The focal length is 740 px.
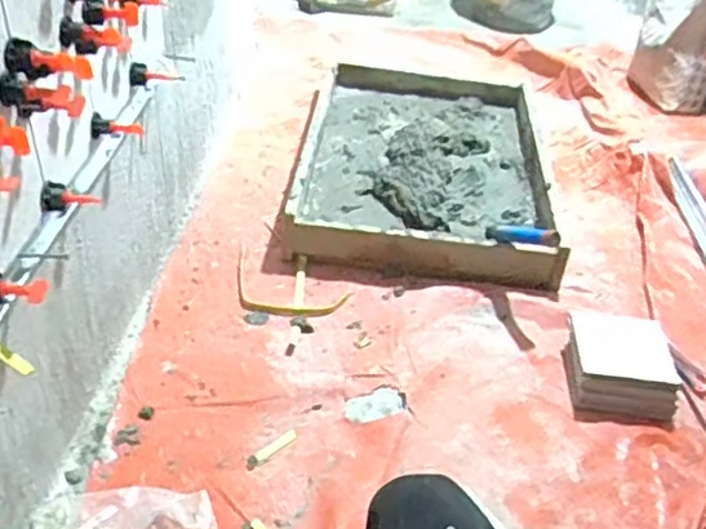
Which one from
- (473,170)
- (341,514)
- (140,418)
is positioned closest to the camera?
(341,514)

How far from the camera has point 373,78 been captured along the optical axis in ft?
6.160

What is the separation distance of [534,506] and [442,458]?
14.1cm

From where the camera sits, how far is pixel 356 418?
42.77 inches

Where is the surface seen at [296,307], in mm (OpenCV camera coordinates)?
(-97, 74, 1270)

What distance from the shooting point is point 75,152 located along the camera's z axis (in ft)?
2.849

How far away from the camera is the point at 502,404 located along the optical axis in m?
1.143

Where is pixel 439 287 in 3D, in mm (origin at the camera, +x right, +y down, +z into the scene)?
(155, 40, 1326)

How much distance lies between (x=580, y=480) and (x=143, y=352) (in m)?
0.676

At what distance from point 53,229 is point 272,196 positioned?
29.25 inches

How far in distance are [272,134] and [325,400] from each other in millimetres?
835

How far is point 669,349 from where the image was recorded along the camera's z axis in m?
1.211

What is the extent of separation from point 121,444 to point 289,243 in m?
0.485

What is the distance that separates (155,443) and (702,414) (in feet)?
2.718

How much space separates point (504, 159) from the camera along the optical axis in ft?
5.598

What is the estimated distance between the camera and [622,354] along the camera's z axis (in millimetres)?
1238

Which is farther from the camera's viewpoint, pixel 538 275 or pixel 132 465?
pixel 538 275

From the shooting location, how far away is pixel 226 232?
144.0 cm

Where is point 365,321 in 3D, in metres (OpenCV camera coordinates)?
(0.022, 0.097, 1.254)

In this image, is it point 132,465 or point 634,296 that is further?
point 634,296

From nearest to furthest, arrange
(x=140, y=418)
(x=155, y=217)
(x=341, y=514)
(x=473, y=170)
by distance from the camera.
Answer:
1. (x=341, y=514)
2. (x=140, y=418)
3. (x=155, y=217)
4. (x=473, y=170)

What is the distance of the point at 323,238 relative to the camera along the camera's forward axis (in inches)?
53.17

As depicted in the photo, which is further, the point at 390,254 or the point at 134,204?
the point at 390,254
